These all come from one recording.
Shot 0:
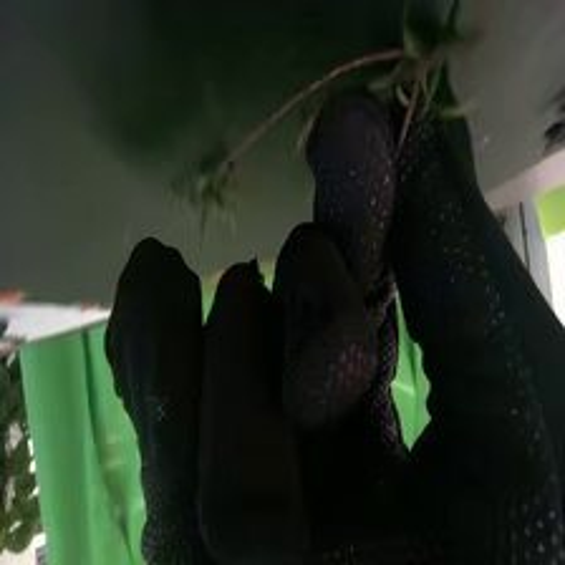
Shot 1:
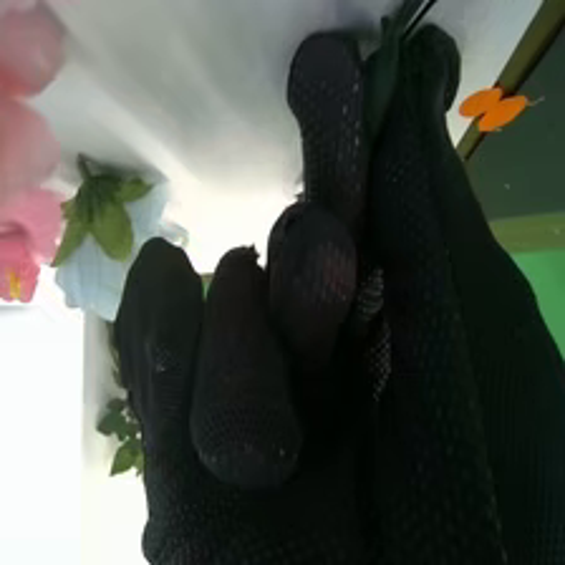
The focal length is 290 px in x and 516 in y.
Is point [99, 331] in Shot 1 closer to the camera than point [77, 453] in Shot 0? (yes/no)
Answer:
No.
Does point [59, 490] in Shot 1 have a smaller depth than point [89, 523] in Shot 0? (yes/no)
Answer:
No.
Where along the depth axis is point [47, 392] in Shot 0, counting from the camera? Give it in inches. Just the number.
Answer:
45.2
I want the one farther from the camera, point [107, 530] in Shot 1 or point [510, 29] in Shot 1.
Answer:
point [107, 530] in Shot 1
